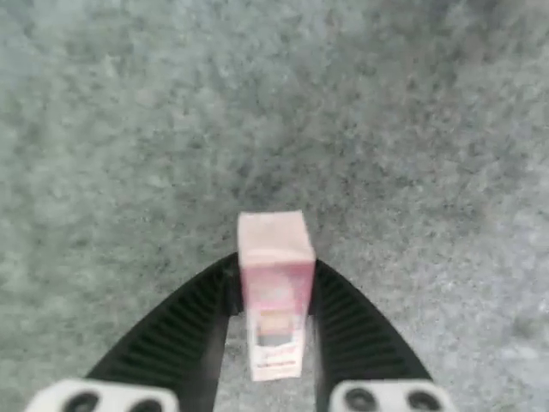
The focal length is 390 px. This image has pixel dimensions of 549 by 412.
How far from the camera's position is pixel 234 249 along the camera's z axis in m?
0.13

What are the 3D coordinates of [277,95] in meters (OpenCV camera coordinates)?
(-0.002, -0.032, 0.112)

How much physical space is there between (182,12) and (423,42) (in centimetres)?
6.8

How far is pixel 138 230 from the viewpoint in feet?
0.39

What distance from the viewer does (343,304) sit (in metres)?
0.10

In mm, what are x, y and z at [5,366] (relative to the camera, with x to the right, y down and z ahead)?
(-92, 53, 128)

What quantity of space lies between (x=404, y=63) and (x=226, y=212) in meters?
0.07

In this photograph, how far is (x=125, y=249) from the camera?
12.1 cm

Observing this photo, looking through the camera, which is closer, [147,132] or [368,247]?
[147,132]

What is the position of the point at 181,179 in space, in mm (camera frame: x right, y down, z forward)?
(-30, -8, 116)

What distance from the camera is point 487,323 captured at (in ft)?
0.49

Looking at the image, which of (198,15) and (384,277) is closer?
(198,15)

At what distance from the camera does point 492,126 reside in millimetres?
124

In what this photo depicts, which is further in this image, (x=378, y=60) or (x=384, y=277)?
(x=384, y=277)

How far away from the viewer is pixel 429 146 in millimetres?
123

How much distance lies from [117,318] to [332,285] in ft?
0.23

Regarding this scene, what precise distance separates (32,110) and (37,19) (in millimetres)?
23

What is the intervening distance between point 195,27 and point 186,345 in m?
0.08

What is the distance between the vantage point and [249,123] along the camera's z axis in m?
0.11

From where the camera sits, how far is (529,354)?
157 mm

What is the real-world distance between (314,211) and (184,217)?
0.04 meters
